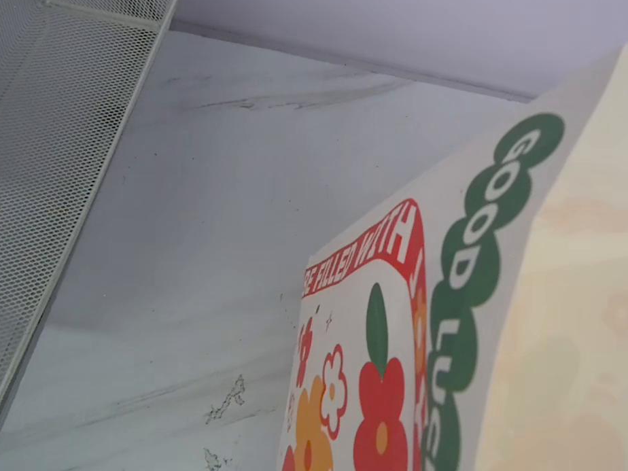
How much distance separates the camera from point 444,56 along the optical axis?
610 millimetres

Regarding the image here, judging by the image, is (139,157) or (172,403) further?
(139,157)

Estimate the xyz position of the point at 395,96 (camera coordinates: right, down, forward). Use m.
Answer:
(0.111, -0.164, 0.604)

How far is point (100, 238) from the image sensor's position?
0.531 metres

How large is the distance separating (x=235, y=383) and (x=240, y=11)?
0.438 m

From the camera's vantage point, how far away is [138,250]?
1.715 feet

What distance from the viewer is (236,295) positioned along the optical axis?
0.492 meters

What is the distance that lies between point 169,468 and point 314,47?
0.496 metres

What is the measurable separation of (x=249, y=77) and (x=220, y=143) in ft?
0.320

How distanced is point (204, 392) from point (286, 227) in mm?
178

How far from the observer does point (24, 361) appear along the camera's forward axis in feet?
1.572

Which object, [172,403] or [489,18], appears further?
[489,18]

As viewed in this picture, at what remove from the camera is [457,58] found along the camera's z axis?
0.606 metres

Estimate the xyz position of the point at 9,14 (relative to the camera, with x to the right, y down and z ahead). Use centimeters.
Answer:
(-21.9, -15.2, 43.9)

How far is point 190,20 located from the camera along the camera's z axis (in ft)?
2.238

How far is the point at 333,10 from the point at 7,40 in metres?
0.330

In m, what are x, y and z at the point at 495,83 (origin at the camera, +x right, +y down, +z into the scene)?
(0.251, -0.194, 0.616)

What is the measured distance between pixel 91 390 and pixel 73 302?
0.085 m

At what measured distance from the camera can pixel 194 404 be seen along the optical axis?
445mm

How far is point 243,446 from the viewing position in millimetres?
423
